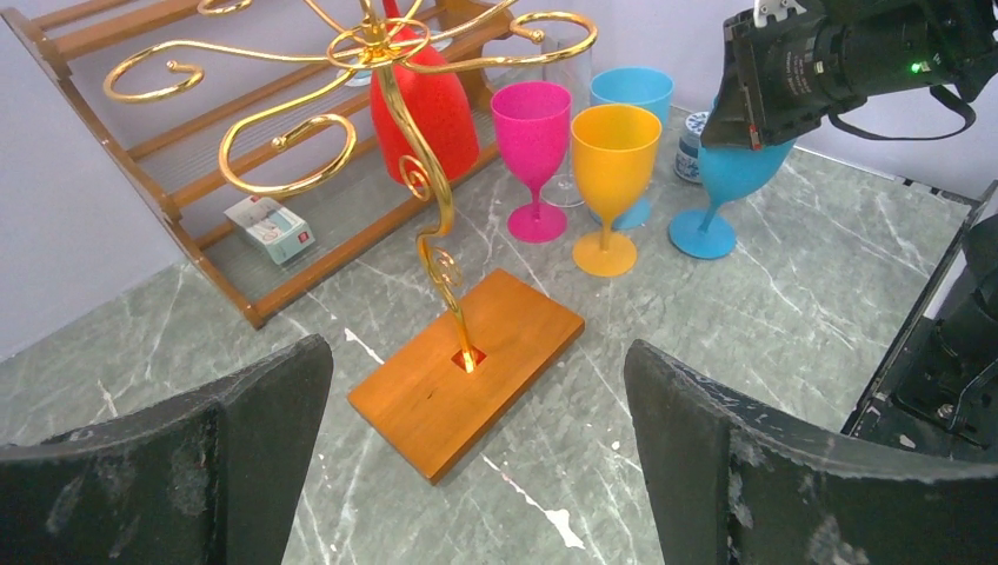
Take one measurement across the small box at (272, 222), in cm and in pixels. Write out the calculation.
Real size ≈ 5.7 cm
Opposite edges: (253, 242), (286, 209)
Size in the image = sqrt((286 - 253)^2 + (242 - 209)^2) = 47 px
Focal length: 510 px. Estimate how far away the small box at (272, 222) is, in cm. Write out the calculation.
Distance from the camera = focal length * real size / size in the image = 510 * 5.7 / 47 = 61.9 cm
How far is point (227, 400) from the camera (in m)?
0.093
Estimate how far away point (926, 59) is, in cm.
29.8
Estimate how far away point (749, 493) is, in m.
0.076
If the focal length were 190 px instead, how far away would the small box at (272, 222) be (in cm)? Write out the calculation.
Distance from the camera = focal length * real size / size in the image = 190 * 5.7 / 47 = 23.0 cm
